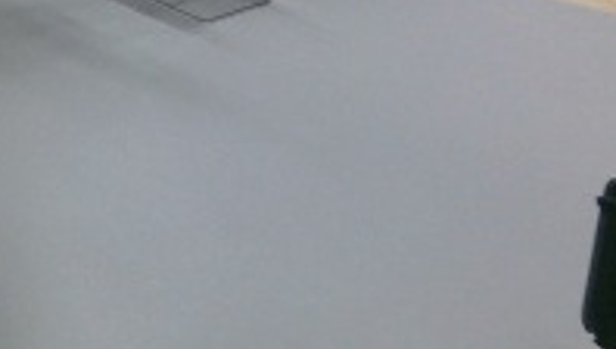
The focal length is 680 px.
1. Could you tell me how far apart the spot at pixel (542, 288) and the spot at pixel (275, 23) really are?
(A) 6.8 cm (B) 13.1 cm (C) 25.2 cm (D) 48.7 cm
(C) 25.2 cm
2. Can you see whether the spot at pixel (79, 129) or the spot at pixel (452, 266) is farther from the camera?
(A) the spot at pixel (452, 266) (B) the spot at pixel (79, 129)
(B) the spot at pixel (79, 129)
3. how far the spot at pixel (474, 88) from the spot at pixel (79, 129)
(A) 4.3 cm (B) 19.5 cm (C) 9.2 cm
(B) 19.5 cm
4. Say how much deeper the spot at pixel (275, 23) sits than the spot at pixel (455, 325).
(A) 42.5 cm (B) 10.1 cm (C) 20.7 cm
(C) 20.7 cm
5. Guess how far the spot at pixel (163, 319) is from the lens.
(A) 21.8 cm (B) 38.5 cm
(A) 21.8 cm
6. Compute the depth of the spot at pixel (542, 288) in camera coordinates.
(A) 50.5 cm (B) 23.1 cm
(B) 23.1 cm
